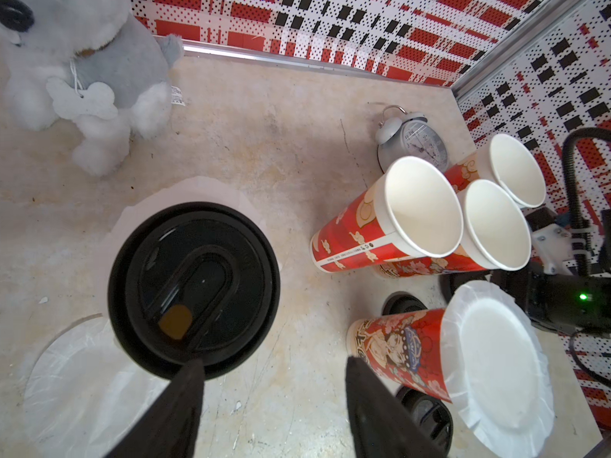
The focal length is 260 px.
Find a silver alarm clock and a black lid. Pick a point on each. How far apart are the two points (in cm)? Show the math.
Silver alarm clock: at (406, 136), depth ≈ 43.5 cm
Black lid: at (194, 279), depth ≈ 13.0 cm
Offset across the image ≈ 31.2 cm
Depth offset = 43.5 − 13.0 = 30.5 cm
Distance = √(offset across the image² + depth offset²) = √(31.2² + 30.5²) = 43.6 cm
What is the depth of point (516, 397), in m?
0.19
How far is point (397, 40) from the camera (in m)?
0.53
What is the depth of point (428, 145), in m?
0.45
